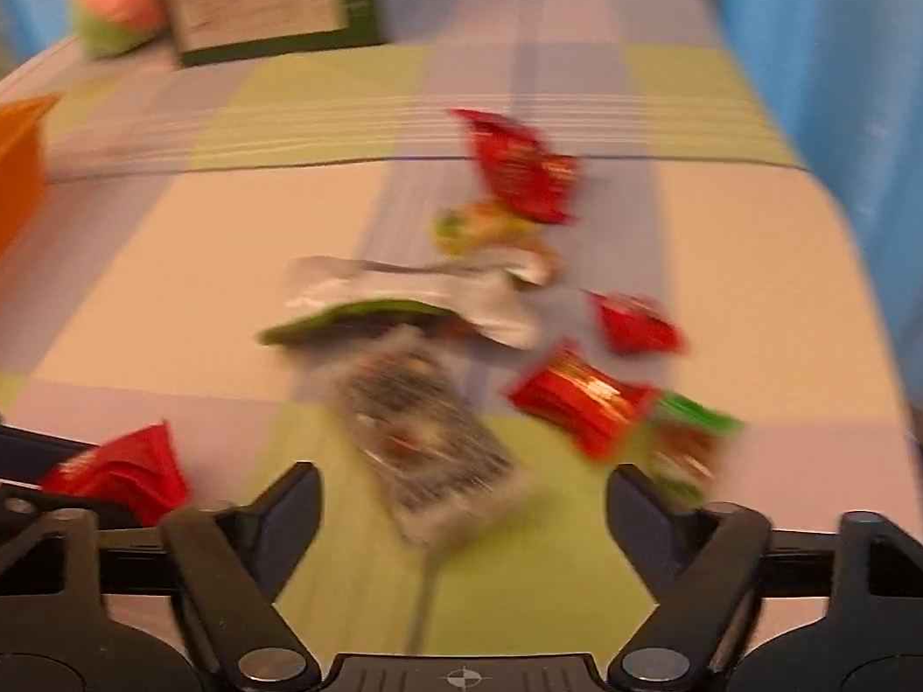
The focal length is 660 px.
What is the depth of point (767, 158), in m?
0.345
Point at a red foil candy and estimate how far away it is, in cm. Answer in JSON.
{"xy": [583, 401], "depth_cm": 22.2}
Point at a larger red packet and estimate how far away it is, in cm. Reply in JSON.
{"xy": [516, 164], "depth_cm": 29.3}
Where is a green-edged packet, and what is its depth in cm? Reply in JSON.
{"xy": [691, 440], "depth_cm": 20.7}
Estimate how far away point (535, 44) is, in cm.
47.8
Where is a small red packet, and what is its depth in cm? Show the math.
Pixel: (630, 321)
Edges: (635, 356), (637, 297)
Apparent size = √((637 − 635)² + (356 − 297)²) = 59 px
Actual size ≈ 2.3 cm
Depth = focal length × actual size ÷ apparent size = 660 × 2.3 ÷ 59 = 25.7 cm
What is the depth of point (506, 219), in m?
0.311
